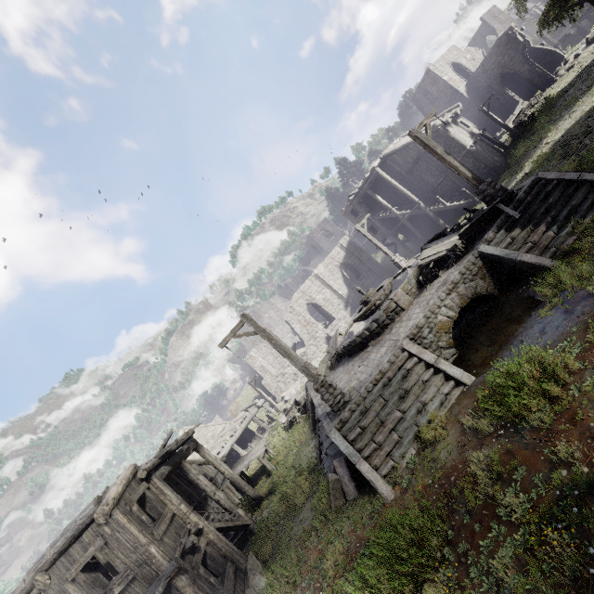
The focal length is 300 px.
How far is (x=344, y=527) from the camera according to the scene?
25.8ft

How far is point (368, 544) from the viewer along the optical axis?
6.34m

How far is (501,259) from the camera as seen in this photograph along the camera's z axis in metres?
9.83

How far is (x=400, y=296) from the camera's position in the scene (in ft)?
42.4

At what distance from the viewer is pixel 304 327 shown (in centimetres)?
3606

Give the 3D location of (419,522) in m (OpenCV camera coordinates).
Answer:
(2.53, 4.67, 6.16)

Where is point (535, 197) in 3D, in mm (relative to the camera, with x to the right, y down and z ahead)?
(8435, -3535, 10523)

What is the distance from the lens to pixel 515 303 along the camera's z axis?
29.7 ft

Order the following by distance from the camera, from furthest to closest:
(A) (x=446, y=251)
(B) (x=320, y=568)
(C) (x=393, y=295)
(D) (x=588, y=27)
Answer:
(D) (x=588, y=27), (C) (x=393, y=295), (A) (x=446, y=251), (B) (x=320, y=568)

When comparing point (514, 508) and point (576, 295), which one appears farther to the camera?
point (576, 295)

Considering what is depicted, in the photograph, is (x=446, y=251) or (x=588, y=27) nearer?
(x=446, y=251)

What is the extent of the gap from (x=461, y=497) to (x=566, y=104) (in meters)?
27.9

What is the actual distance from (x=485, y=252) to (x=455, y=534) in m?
8.28

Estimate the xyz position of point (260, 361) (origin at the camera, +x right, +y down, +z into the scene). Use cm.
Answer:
(-490, 863, 3972)

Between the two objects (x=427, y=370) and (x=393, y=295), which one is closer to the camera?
(x=427, y=370)

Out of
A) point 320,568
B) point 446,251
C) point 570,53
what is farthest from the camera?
point 570,53

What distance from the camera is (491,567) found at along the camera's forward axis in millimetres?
4406

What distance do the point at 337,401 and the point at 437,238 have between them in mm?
9799

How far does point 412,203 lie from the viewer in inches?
1188

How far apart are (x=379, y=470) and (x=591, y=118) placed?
69.8 feet

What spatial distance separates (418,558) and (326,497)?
4.07 m

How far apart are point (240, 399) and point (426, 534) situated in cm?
4159

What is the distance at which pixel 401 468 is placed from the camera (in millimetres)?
7809
